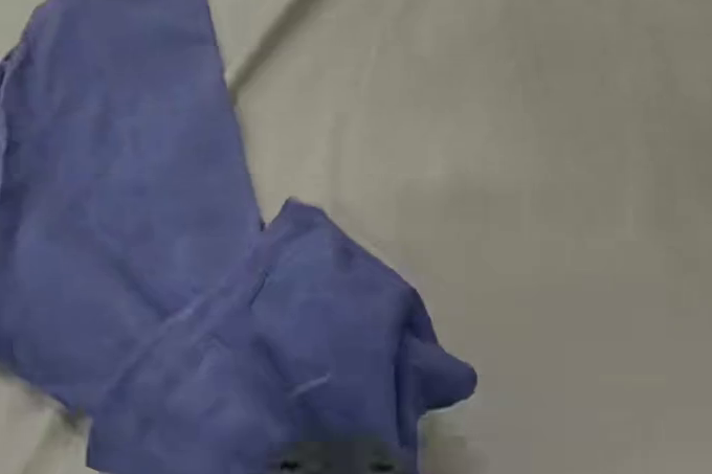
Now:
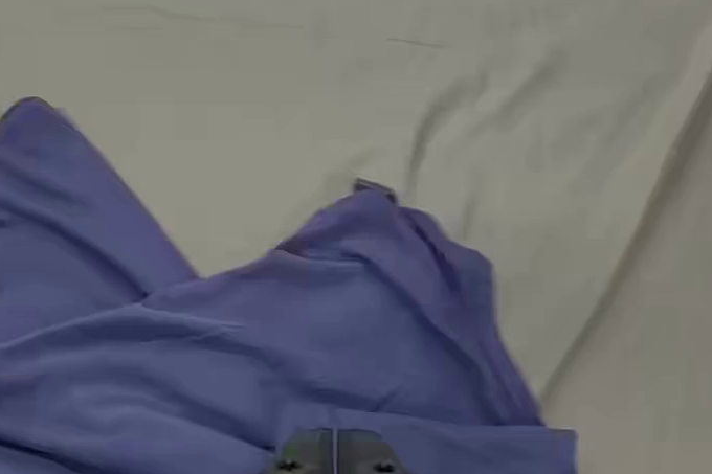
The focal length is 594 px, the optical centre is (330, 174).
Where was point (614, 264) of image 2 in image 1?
[292, 10]
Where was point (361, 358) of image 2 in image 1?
[53, 122]
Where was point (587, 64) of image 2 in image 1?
out of view
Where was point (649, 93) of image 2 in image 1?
out of view
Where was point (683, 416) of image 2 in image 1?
[367, 110]
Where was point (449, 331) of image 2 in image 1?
[128, 84]
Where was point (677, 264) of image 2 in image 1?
out of view
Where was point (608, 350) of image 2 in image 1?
[284, 71]
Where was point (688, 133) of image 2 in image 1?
out of view
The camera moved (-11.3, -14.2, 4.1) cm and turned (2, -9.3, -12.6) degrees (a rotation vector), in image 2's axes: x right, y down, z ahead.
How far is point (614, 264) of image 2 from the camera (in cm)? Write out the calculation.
In image 1: (292, 10)
Lens distortion: too large to triangulate
Depth by eye ≈ 33.0 cm
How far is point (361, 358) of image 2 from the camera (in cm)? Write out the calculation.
In image 1: (53, 122)
Lens distortion: too large to triangulate
Depth by eye ≈ 29.9 cm
